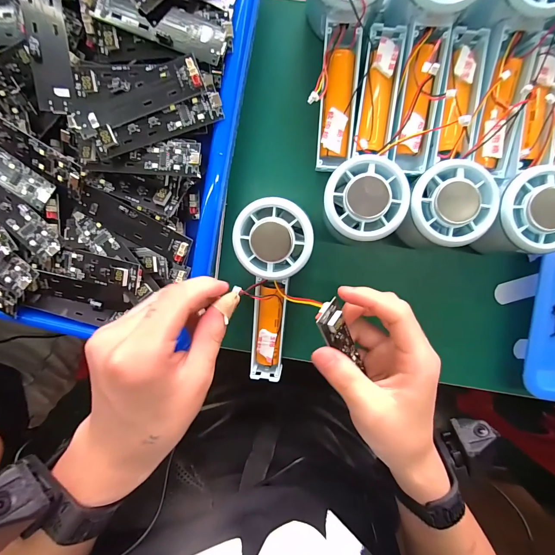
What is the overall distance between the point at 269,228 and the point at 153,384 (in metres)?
0.122

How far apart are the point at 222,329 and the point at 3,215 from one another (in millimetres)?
197

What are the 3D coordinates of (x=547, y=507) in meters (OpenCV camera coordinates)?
(0.929, 0.790, 0.996)

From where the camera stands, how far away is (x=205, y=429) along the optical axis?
366 mm

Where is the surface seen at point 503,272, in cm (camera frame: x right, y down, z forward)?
(20.0, -0.4, 26.7)

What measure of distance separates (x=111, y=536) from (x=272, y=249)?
0.287 metres

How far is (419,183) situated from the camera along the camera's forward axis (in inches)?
8.40

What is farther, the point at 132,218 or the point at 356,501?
the point at 356,501

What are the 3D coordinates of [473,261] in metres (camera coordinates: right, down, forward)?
(0.172, -0.013, 0.265)

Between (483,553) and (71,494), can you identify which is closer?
(71,494)

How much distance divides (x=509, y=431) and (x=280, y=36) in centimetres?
106.6

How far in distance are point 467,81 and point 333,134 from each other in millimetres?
100

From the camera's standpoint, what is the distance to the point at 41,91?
22.5cm

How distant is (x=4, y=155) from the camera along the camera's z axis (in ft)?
0.813

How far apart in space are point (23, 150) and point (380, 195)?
0.860ft

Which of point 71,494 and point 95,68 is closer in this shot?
point 71,494

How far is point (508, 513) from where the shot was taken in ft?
2.849

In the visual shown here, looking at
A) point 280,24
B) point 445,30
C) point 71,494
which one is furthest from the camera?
point 280,24

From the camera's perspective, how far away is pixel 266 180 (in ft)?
0.939

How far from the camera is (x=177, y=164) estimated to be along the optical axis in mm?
226

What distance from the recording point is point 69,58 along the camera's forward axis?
0.746 feet

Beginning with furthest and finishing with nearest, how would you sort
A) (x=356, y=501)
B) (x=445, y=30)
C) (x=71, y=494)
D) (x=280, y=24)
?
(x=356, y=501), (x=280, y=24), (x=445, y=30), (x=71, y=494)

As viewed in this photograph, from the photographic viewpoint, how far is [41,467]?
0.198 metres
